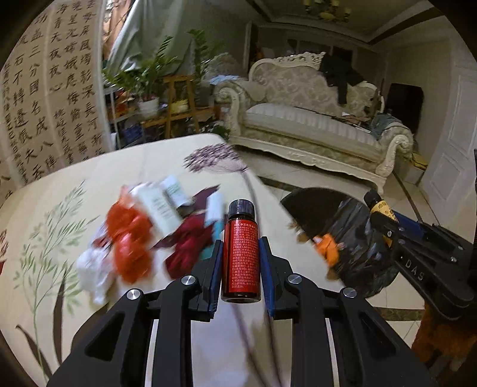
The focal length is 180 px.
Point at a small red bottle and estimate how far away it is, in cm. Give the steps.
Position in the image: (241, 256)
Endpoints: (222, 251), (259, 250)
Size in pixels = sqrt((259 - 222)^2 + (251 - 250)^2) = 37 px
Physical size ≈ 2.2 cm
Distance from the camera = focal length * physical size / size in pixels = 180 * 2.2 / 37 = 10.7 cm
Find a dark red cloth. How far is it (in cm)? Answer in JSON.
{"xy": [188, 241], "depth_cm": 16.9}
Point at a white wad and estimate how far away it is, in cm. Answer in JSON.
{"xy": [91, 268], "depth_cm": 11.4}
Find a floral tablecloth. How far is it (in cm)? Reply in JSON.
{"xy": [89, 185], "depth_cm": 26.1}
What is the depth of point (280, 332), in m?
0.122
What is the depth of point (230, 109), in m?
1.508
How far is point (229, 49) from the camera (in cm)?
301.8
